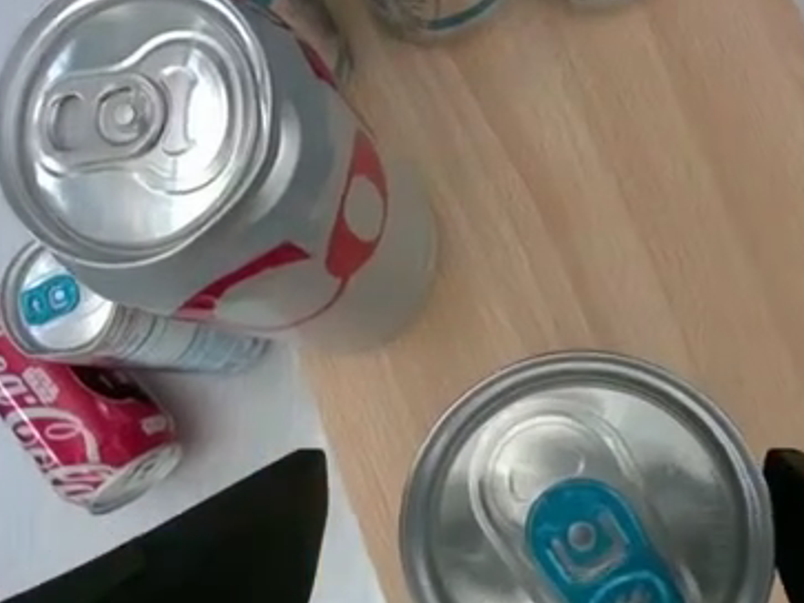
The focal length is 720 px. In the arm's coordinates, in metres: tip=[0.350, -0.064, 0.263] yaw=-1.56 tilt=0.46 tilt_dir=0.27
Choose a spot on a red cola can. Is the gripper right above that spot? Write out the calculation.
Red cola can: at (56, 400)
Spot straight below the gripper: (537, 478)
Error right in the image ≈ -0.241 m
Error up in the image ≈ 0.019 m
Image right, in the arm's axes = (cos(yaw), sin(yaw)) = (cos(-1.56), sin(-1.56)) = (0.011, -1.000)
Image up, in the arm's axes = (-sin(yaw), cos(yaw)) = (1.000, 0.011)
Move = error right × image right + error up × image up = -0.241 × (0.011, -1.000) + 0.019 × (1.000, 0.011) = (0.016, 0.241) m
Target = tip + move = (0.350, -0.064) + (0.016, 0.241) = (0.366, 0.177) m
Length of the move = √(0.016² + 0.241²) = 0.242 m
Lined up (within 0.02 m)? 0.242 ≥ 0.02, so no
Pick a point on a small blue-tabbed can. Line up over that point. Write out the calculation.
Small blue-tabbed can: at (89, 326)
Spot straight below the gripper: (537, 478)
Error right in the image ≈ -0.176 m
Error up in the image ≈ 0.045 m
Image right, in the arm's axes = (cos(yaw), sin(yaw)) = (cos(-1.56), sin(-1.56)) = (0.011, -1.000)
Image up, in the arm's axes = (-sin(yaw), cos(yaw)) = (1.000, 0.011)
Move = error right × image right + error up × image up = -0.176 × (0.011, -1.000) + 0.045 × (1.000, 0.011) = (0.043, 0.176) m
Target = tip + move = (0.350, -0.064) + (0.043, 0.176) = (0.393, 0.112) m
Length of the move = √(0.043² + 0.176²) = 0.181 m
Already lined up (within 0.02 m)? 0.181 ≥ 0.02, so no
